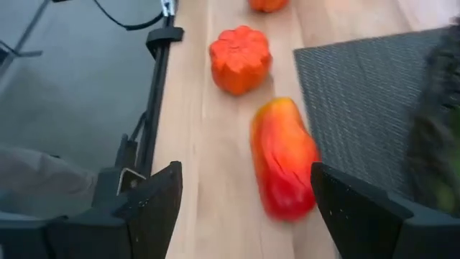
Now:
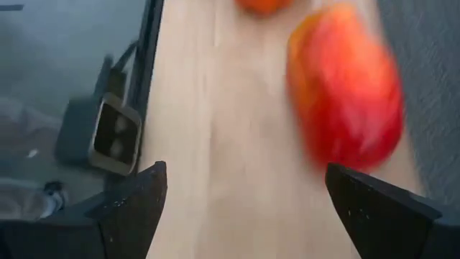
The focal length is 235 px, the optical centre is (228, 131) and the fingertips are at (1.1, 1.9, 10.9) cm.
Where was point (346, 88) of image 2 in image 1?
[286, 161]
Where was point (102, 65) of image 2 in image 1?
[121, 140]
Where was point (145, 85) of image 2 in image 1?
[150, 152]
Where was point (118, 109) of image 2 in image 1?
[132, 174]
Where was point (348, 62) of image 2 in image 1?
[287, 143]
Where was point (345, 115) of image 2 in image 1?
[286, 179]
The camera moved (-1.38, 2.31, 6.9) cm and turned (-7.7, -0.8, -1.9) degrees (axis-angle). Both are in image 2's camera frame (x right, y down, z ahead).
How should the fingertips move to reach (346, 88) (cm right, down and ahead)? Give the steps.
In image 1: (286, 161)
Lens distortion: small
Without the rotation = (286, 161) rotated by (7.7, 0.8, 1.9) degrees = (288, 131)
Parallax in x = 288 - 346 = -58 px
Pixels from centre = 288 - 228 = 60 px
Depth = (focal length × move right - pixels from centre × move ahead) / parallax = (235 × (-1.38) - 60 × 6.9) / (-58) = (-324.3 - 414) / (-58) = -738.3 / (-58) = 12.7 cm
Right of the camera = (x - centre x) × depth / focal length = (346 - 228) × 12.7 / 235 = 6.4 cm
Down from the camera = (y - centre y) × depth / focal length = (88 - 131) × 12.7 / 235 = -2.3 cm
From the fingertips = (right, down, depth) - fingertips = (6.4, -2.3, 12.7) - (1.1, 1.9, 10.9) = (5.3, -4.2, 1.8) cm
Would closing now pinch that exact spot? no
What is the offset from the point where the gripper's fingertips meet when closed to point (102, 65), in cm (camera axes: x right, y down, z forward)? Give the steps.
In image 1: (121, 140)
Lens distortion: small
Without the rotation = (121, 140) rotated by (7.7, 0.8, 1.9) degrees = (125, 105)
Parallax in y = 105 - 65 = 40 px
Pixels from centre = 105 - 131 = -26 px
Depth = (focal length × move down - pixels from centre × move ahead) / parallax = (235 × 2.31 - (-26) × 6.9) / 40 = (542.85 - (-179.4)) / 40 = 722.25 / 40 = 18.1 cm
Right of the camera ≈ -9.9 cm
Down from the camera ≈ -5.1 cm
From the fingertips = (right, down, depth) - fingertips = (-9.9, -5.1, 18.1) - (1.1, 1.9, 10.9) = (-11.0, -7.0, 7.2) cm
Would closing now pinch that exact spot? no
